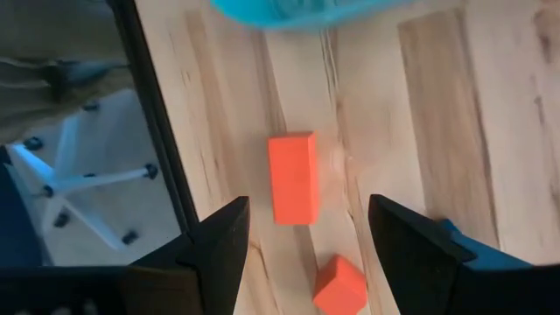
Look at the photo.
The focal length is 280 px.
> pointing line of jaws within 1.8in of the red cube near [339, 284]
nope
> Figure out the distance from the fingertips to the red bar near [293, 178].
2.8in
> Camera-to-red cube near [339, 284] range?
7.9in
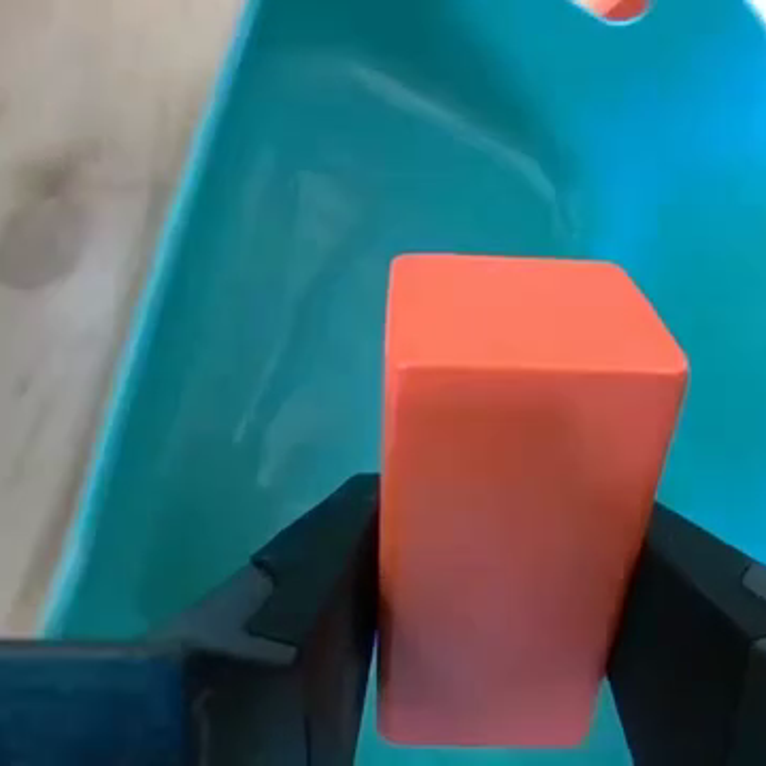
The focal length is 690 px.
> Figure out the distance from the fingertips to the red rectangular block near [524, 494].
1.4in
